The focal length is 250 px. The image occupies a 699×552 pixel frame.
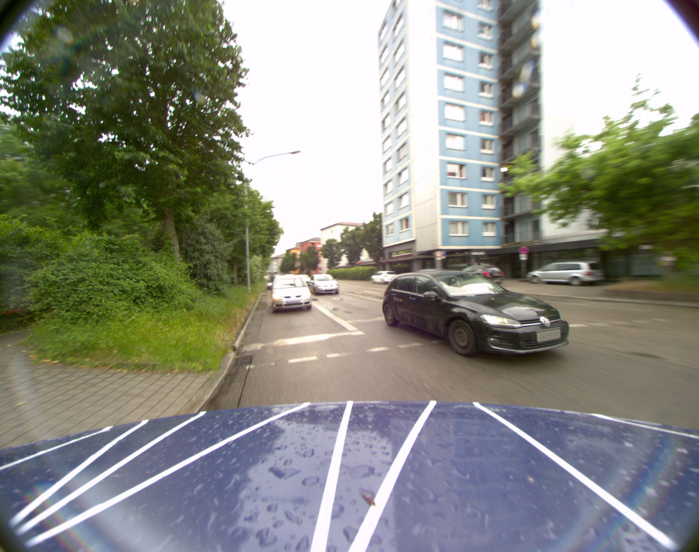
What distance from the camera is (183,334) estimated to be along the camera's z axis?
5.41 metres

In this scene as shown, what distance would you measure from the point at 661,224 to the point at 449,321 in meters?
12.3

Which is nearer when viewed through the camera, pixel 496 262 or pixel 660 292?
pixel 660 292

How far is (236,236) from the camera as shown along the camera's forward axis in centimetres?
1624

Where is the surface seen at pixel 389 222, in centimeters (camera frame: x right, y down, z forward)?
(494, -722, 3176)

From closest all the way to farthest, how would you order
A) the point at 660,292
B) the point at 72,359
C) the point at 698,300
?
the point at 72,359
the point at 698,300
the point at 660,292

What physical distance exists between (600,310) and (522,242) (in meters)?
16.5

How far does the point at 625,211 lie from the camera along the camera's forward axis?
36.5ft

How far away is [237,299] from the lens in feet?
38.6

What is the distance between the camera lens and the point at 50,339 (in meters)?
4.37

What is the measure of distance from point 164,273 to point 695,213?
58.8 feet

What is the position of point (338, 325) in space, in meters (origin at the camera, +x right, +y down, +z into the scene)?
(-0.40, 1.43, 7.53)

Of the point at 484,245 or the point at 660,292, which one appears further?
the point at 484,245

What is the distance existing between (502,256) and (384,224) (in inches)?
575

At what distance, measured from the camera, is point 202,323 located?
6504mm

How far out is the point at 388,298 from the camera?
6516 mm

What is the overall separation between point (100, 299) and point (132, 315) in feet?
2.08

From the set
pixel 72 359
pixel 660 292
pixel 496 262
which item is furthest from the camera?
pixel 496 262

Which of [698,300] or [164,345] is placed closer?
[164,345]

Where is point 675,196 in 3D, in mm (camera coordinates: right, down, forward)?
(13981, -3521, 10588)

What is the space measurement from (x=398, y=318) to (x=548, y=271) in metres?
18.7

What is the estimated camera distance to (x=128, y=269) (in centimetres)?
571

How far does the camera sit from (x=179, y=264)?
291 inches
